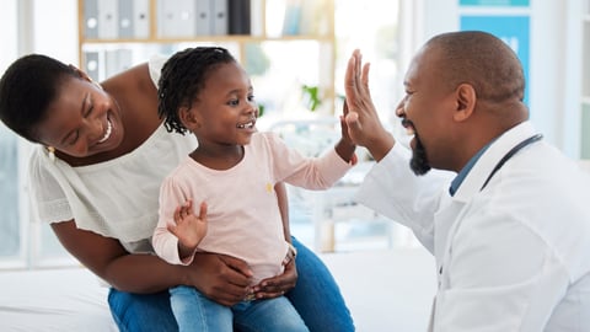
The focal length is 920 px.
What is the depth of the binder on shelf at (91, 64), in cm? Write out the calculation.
Opposite edges: (95, 51), (95, 81)
Actual size ≈ 13.5 cm
Apparent size = 81 − 51 = 30 px
Depth = focal length × actual size ÷ apparent size = 920 × 13.5 ÷ 30 = 414.0 cm
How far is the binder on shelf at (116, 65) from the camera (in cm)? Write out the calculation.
Opposite edges: (113, 49), (113, 75)
Actual size ≈ 11.9 cm
Apparent size = 75 − 49 = 26 px
Depth = focal length × actual size ÷ apparent size = 920 × 11.9 ÷ 26 = 421.1 cm
